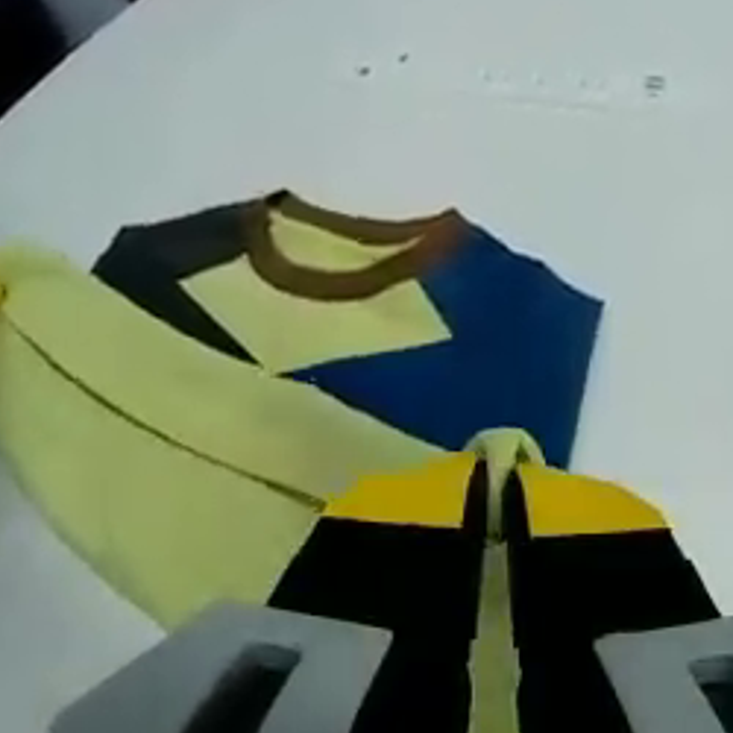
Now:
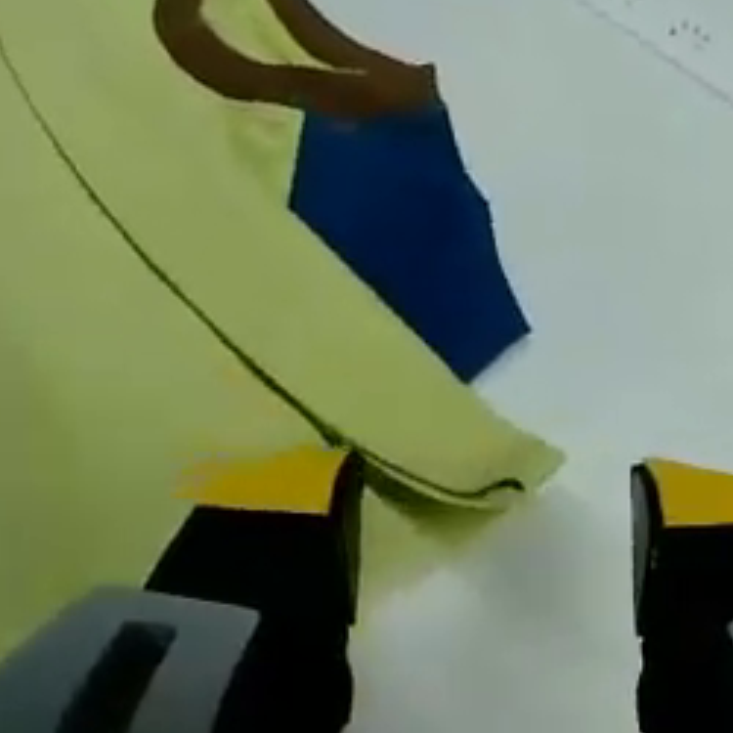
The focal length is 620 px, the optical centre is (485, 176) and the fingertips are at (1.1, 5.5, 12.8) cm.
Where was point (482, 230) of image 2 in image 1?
[548, 279]
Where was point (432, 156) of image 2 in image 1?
[493, 258]
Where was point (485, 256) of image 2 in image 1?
[559, 295]
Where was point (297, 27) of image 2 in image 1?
[358, 235]
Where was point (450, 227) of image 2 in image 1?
[531, 290]
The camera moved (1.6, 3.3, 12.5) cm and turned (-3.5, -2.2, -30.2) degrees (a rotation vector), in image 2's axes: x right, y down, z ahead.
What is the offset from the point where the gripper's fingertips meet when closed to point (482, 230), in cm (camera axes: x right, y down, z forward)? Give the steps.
Match in image 1: (548, 279)
Lens distortion: too large to triangulate
Depth ≈ 17.7 cm
Right of the camera = (x - centre x) · depth / focal length = (482 - 485) · 17.7 / 620 = -0.1 cm
Down from the camera = (y - centre y) · depth / focal length = (230 - 176) · 17.7 / 620 = 1.5 cm
Offset = (right, down, depth) - fingertips = (-0.1, 1.5, 17.7) - (1.1, 5.5, 12.8) = (-1.2, -4.0, 4.9) cm
Between the fingers? no
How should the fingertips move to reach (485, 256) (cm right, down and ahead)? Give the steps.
Match in image 1: (559, 295)
Lens distortion: too large to triangulate
Depth ≈ 17.0 cm
Right of the camera = (x - centre x) · depth / focal length = (485 - 485) · 17.0 / 620 = 0.0 cm
Down from the camera = (y - centre y) · depth / focal length = (256 - 176) · 17.0 / 620 = 2.2 cm
Offset = (right, down, depth) - fingertips = (0.0, 2.2, 17.0) - (1.1, 5.5, 12.8) = (-1.1, -3.3, 4.2) cm
Between the fingers? no
